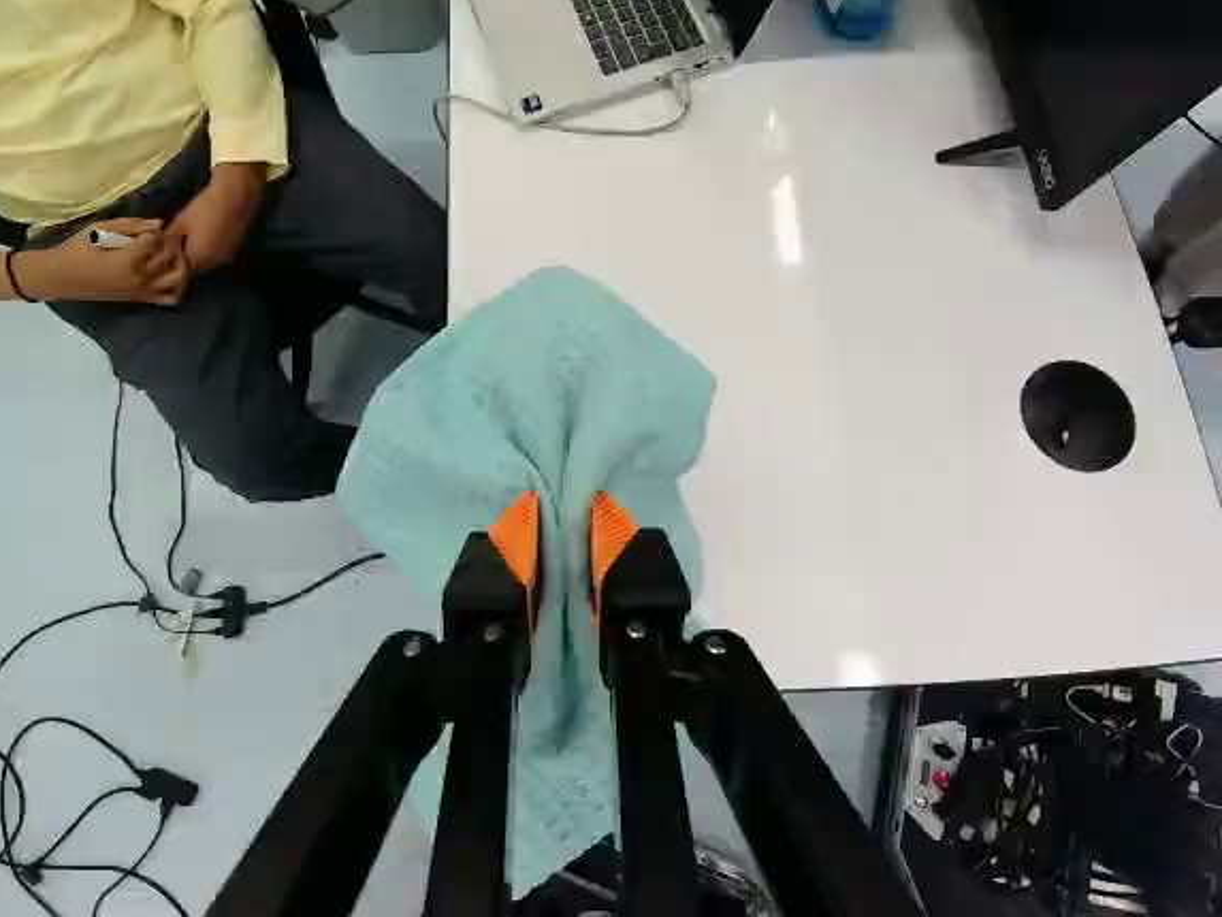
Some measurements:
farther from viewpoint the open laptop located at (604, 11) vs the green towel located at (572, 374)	the open laptop
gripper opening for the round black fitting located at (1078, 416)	8.8 centimetres
